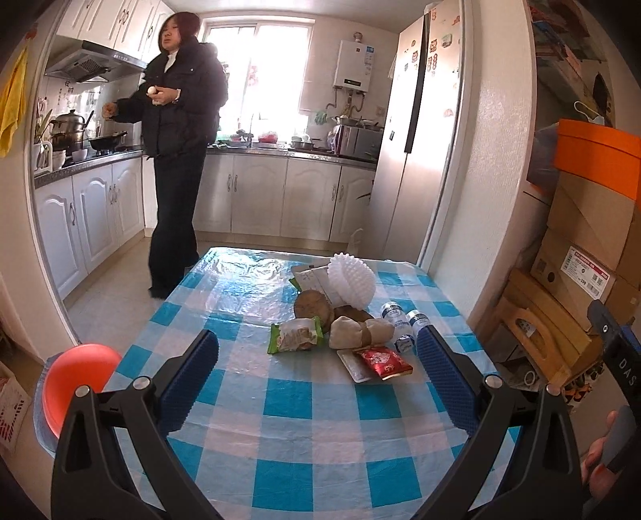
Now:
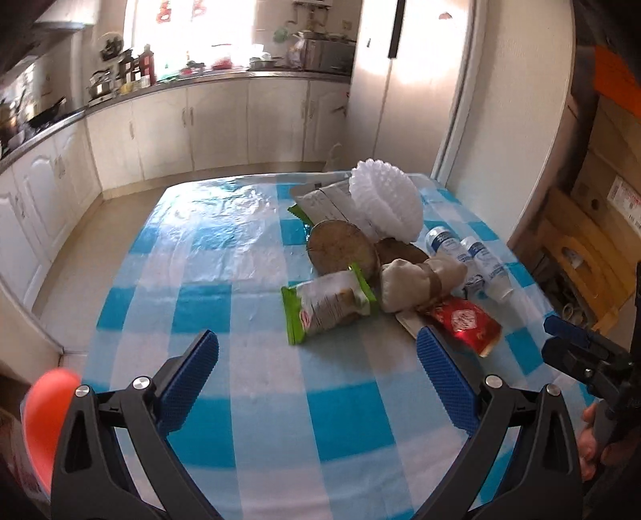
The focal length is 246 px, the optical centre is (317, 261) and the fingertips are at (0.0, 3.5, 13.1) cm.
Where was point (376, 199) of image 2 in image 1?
[342, 280]
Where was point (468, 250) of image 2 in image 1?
[409, 318]
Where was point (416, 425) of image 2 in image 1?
[330, 414]
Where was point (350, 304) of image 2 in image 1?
[306, 337]
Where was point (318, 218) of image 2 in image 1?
[305, 287]
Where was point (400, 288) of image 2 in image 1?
[341, 334]
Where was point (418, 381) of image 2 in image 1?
[338, 390]
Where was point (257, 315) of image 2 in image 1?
[253, 335]
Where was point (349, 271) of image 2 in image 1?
[311, 319]
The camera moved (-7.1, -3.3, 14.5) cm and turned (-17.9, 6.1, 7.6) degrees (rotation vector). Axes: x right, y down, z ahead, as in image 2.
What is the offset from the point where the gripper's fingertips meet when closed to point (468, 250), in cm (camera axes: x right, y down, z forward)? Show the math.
Match in image 1: (409, 318)
Lens distortion: too large to triangulate
Estimated depth: about 26.9 cm
Right of the camera: about 19.1 cm
Down from the camera: about -1.3 cm
Offset = (right, down, depth) - fingertips = (19.1, -1.3, 26.9) - (0.0, 3.5, 13.1) = (19.1, -4.8, 13.8) cm
Is that point where the fingertips would close? no
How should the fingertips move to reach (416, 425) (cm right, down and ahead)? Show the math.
Match in image 1: (330, 414)
Lens distortion: too large to triangulate
Estimated depth: about 14.6 cm
Right of the camera: about 7.5 cm
Down from the camera: about 12.6 cm
Offset = (right, down, depth) - fingertips = (7.5, 12.6, 14.6) - (0.0, 3.5, 13.1) = (7.5, 9.1, 1.5) cm
Is that point where the fingertips would close? no
